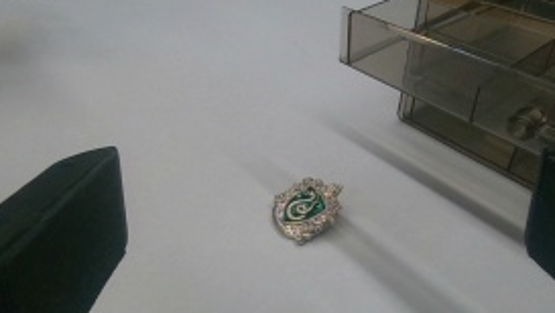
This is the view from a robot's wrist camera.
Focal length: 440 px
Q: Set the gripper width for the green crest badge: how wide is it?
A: ~1.5 inches
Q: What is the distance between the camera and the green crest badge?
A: ~9.0 inches
